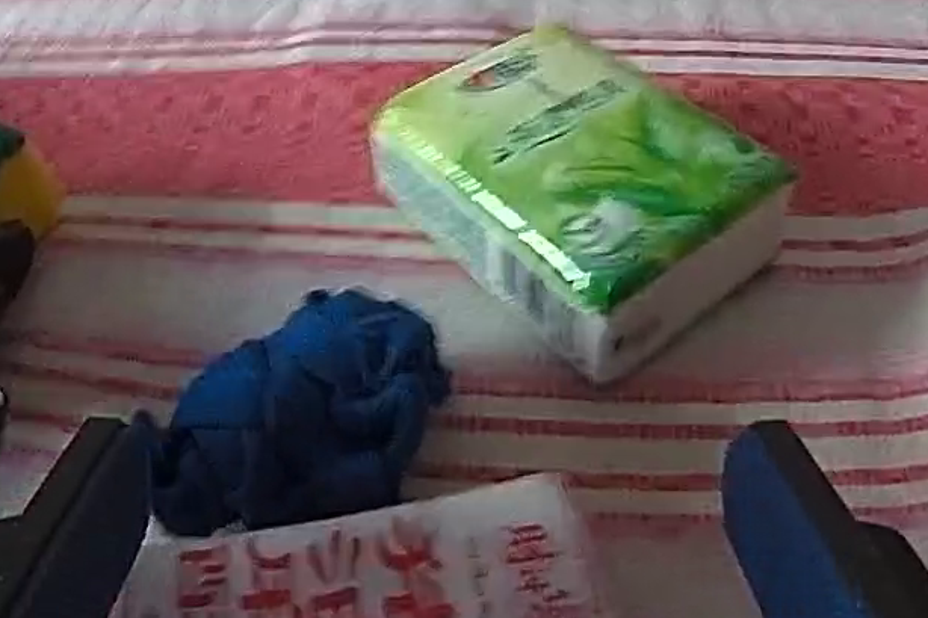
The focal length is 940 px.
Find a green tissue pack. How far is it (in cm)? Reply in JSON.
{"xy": [602, 203], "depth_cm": 14.5}
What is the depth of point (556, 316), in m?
0.146
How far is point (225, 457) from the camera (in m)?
0.136
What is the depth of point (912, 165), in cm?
18.1
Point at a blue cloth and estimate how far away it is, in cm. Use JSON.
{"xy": [309, 422], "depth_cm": 13.9}
